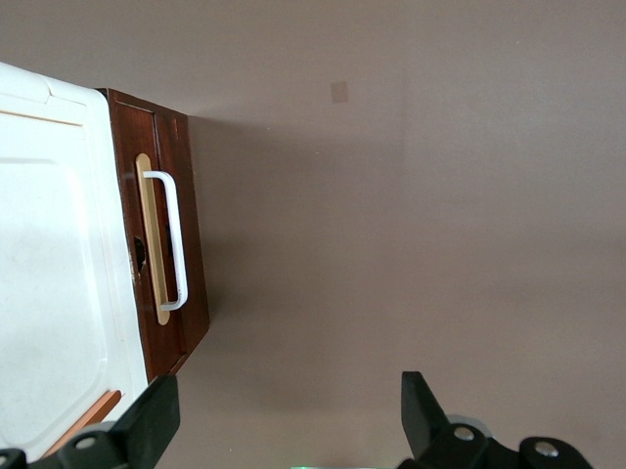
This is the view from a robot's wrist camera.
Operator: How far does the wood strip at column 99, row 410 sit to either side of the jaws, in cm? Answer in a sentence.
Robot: The off-center distance of the wood strip at column 99, row 410 from the gripper centerline is 18.2 centimetres left.
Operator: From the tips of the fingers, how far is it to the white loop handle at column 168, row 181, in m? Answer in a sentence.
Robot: The straight-line distance between the gripper tips and the white loop handle at column 168, row 181 is 0.329 metres.
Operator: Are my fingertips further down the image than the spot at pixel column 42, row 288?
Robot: Yes.
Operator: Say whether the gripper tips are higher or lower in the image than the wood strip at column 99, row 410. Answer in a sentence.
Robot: The gripper tips are higher in the image.
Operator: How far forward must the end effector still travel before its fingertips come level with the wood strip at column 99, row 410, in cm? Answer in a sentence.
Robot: Depth-wise, along the approach, the wood strip at column 99, row 410 lies in front of the fingers by 15.7 centimetres.
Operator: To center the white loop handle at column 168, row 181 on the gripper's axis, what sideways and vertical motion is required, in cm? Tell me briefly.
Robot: The gripper should go 15.3 centimetres left and 7.3 centimetres up.
